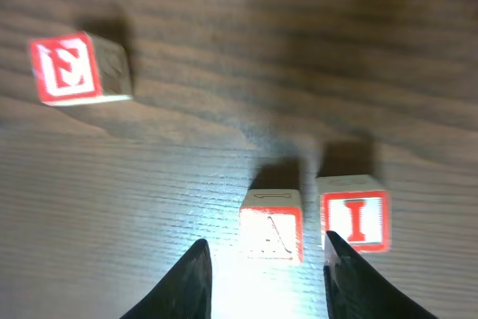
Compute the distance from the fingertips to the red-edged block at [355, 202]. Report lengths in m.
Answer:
0.06m
